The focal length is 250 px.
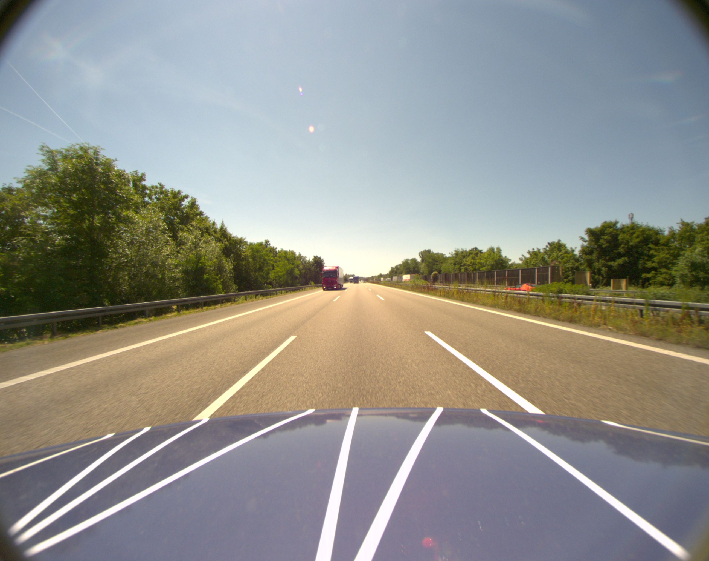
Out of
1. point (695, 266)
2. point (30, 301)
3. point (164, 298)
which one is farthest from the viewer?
point (695, 266)

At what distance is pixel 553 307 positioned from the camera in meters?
10.3

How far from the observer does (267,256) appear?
33213 mm

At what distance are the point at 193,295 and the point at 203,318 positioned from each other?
6.66 m

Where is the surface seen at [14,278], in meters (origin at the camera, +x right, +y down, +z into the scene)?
(-11.97, -0.16, 8.71)

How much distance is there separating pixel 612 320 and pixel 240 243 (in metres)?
30.6

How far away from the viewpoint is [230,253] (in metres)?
26.3

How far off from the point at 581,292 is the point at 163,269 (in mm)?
21078

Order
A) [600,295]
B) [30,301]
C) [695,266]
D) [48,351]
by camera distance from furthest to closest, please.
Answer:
[695,266] > [30,301] > [600,295] > [48,351]

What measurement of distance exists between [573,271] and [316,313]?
4021 cm

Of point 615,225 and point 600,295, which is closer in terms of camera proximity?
point 600,295

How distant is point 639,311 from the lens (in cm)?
736

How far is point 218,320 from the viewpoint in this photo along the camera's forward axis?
11.0 metres

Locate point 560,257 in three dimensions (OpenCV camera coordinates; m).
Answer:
(35.35, -4.46, 43.13)

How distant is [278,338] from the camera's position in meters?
7.37

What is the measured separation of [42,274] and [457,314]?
53.9 ft

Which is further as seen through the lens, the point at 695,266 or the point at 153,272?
the point at 695,266

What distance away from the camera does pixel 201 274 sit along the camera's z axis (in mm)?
17775

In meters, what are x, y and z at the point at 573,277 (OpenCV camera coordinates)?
(30.76, -0.86, 35.24)

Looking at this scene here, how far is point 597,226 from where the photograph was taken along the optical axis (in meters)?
32.4

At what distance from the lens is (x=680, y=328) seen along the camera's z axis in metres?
6.27

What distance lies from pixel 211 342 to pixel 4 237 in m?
16.2

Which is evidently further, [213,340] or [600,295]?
[600,295]
